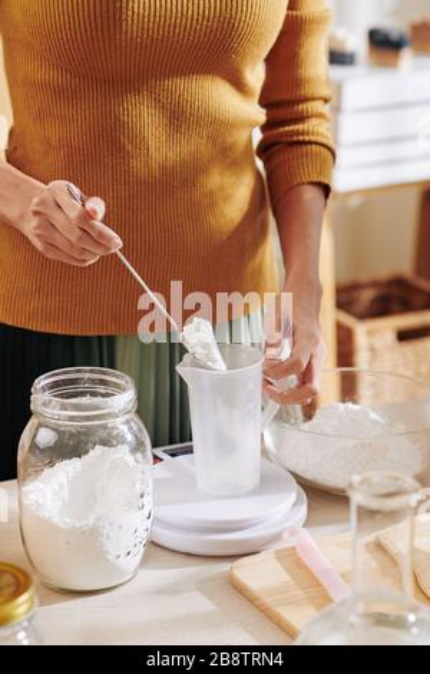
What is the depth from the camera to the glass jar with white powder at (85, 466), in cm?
111.6
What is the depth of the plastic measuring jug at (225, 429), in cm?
119.2
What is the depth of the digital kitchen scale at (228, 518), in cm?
118.2
